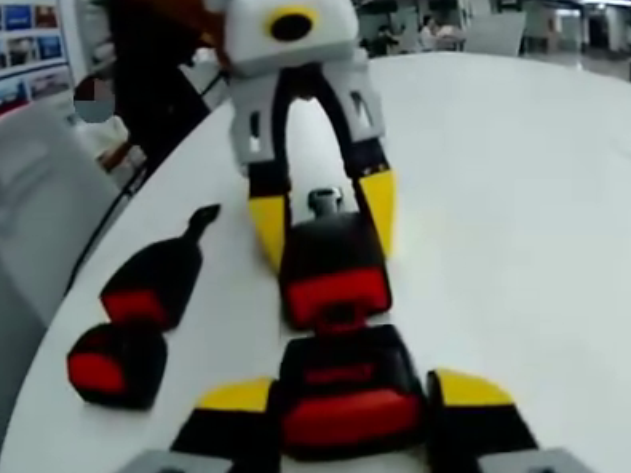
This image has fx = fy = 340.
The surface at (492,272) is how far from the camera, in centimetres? 16.8 centimetres
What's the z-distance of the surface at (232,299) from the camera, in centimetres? 19.4 centimetres
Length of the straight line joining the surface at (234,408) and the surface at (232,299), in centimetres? 11.2 centimetres
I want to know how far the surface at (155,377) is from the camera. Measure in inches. 5.6 inches
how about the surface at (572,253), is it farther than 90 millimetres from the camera yes
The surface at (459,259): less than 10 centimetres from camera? no
